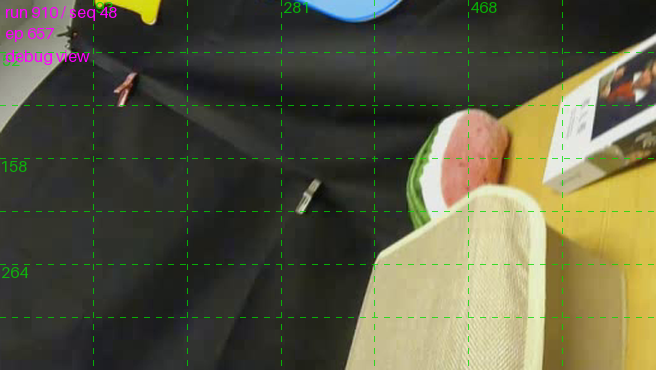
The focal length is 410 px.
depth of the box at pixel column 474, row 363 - 19.5 centimeters.
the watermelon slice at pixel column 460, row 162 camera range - 59.2 centimeters.
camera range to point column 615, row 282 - 27.9 centimeters.
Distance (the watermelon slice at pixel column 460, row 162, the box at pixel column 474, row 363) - 44.0 centimeters.
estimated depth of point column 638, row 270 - 28.8 centimeters.
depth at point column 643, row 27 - 51.7 centimeters.
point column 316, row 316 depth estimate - 111.8 centimeters.
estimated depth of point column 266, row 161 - 125.5 centimeters.
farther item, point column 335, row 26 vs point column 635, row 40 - Point column 335, row 26.
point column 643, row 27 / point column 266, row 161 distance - 103.0 centimeters.
